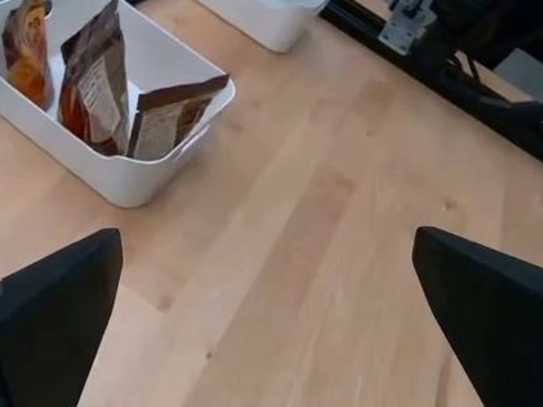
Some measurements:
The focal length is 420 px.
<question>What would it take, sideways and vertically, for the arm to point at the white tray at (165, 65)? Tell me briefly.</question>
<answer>69 mm left and 22 mm up, then it's aligned.</answer>
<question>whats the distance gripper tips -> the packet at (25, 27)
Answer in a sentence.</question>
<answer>I'd put it at 294 mm.</answer>
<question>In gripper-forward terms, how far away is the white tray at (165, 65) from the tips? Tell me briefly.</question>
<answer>326 mm ahead.</answer>
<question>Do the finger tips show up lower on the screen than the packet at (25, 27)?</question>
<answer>Yes.</answer>
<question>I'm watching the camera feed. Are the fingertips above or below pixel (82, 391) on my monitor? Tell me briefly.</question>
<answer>In the camera image, the fingertips are above pixel (82, 391).</answer>
